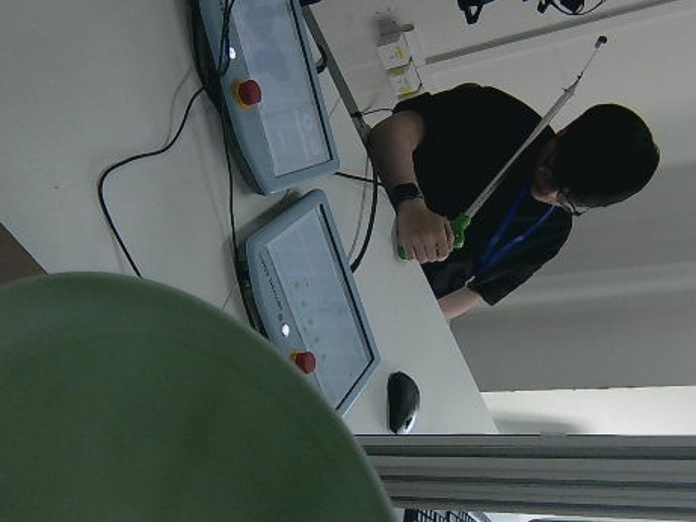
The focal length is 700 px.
1. Range to the spot at pixel (467, 275)? Use a full sentence.
In this image, the depth of the spot at pixel (467, 275) is roughly 1.68 m.
2. What's the distance to the spot at pixel (527, 459) from the camera position? Use a full sentence.
The scene depth at the spot at pixel (527, 459) is 0.47 m.
3. I'd like to know the distance between the spot at pixel (381, 270) and the spot at pixel (190, 430). Use a full sentence.
The actual distance between the spot at pixel (381, 270) and the spot at pixel (190, 430) is close to 1.04 m.
4. Tell me the distance between the spot at pixel (659, 340) and the spot at pixel (527, 459). Use a full sentence.
The direct distance between the spot at pixel (659, 340) and the spot at pixel (527, 459) works out to 2.16 m.
5. Compare the spot at pixel (190, 430) with the spot at pixel (381, 270): which one is closer to the camera? Use a full sentence.
Of the spot at pixel (190, 430) and the spot at pixel (381, 270), the lower depth value goes to the spot at pixel (190, 430).
6. I need to know: is the spot at pixel (402, 74) over 1 m from the camera? True or false?
True.
7. Would the spot at pixel (213, 21) be more than 0.52 m from the camera in this shot? True or false?
True.
8. Depth of the spot at pixel (659, 340) from the viewer? Use a full sentence.
The photo places the spot at pixel (659, 340) at a depth of 2.40 m.
